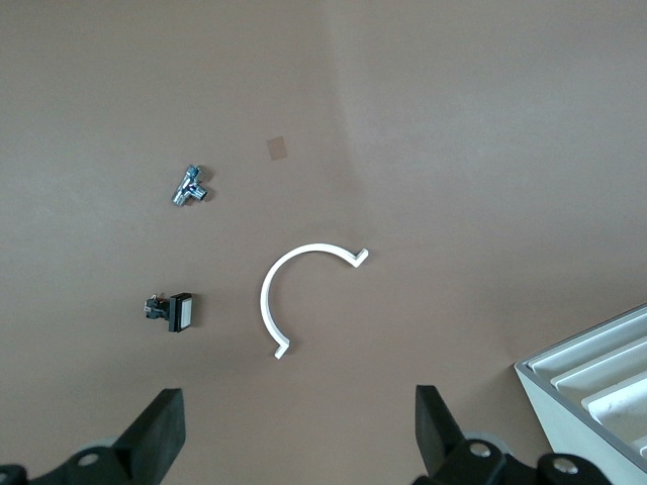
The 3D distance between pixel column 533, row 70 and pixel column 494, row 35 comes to 7.2 centimetres.
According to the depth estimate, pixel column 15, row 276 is 56.1 centimetres from the camera.
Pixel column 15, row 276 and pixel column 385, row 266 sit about 53.5 centimetres from each other.
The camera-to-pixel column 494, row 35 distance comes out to 53.7 centimetres.
